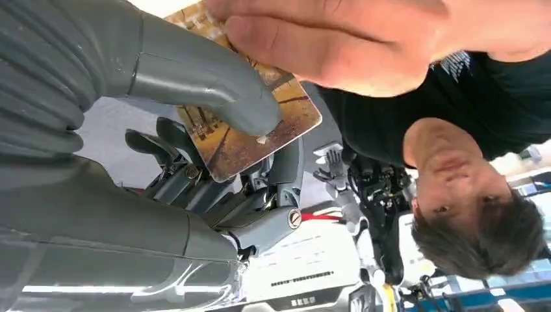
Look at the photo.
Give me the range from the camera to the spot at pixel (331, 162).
168 centimetres
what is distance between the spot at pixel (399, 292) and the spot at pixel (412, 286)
7 centimetres
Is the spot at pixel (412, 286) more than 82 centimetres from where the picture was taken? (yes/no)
Yes
